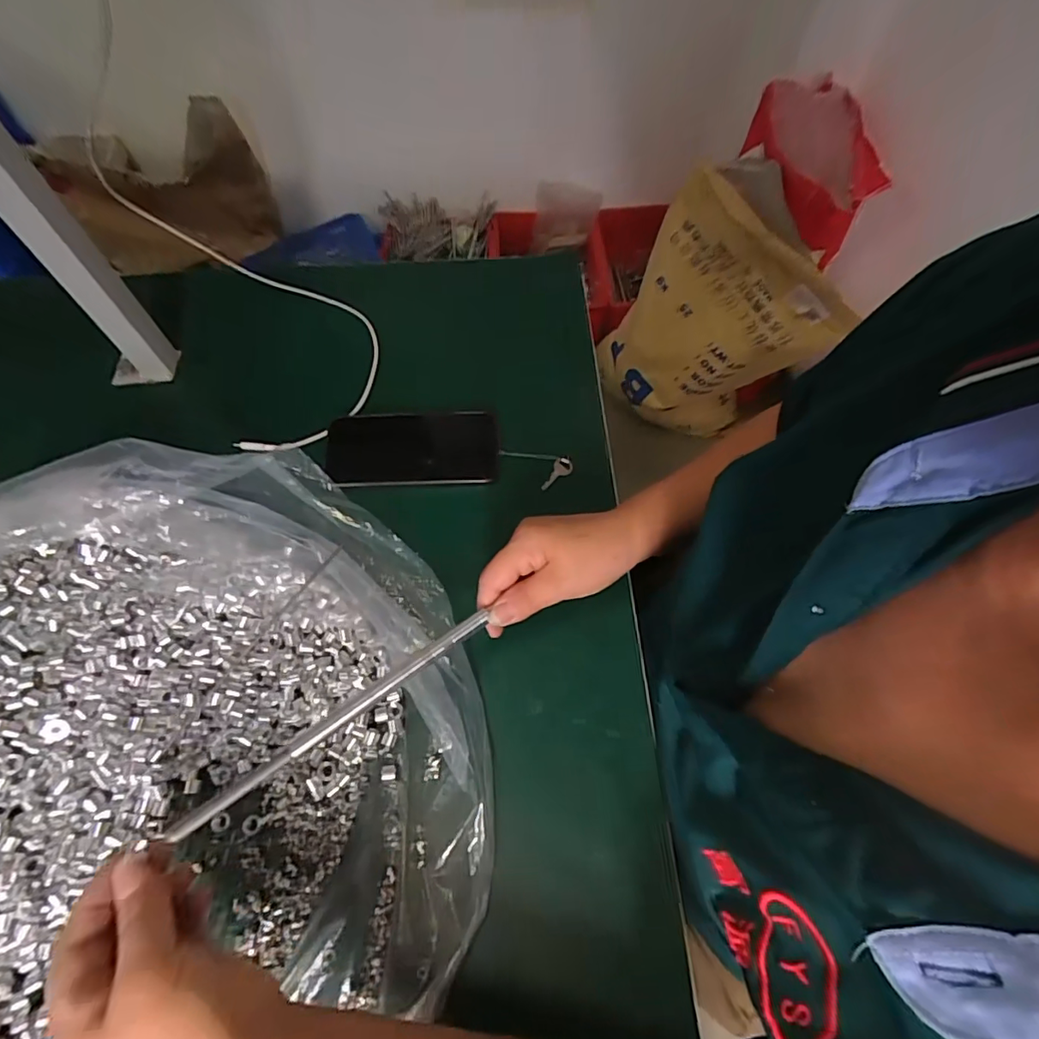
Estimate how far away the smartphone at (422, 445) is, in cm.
49.0
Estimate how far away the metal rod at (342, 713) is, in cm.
32.1
